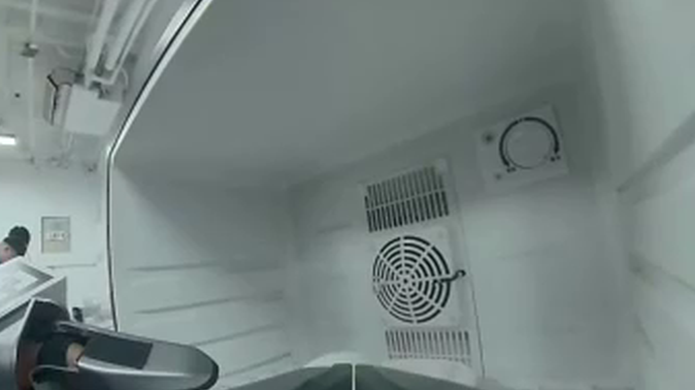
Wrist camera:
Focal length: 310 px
width across the round fan grille at 419,281:
8.2cm
lens-to-round fan grille at 419,281 distance:
27.1cm
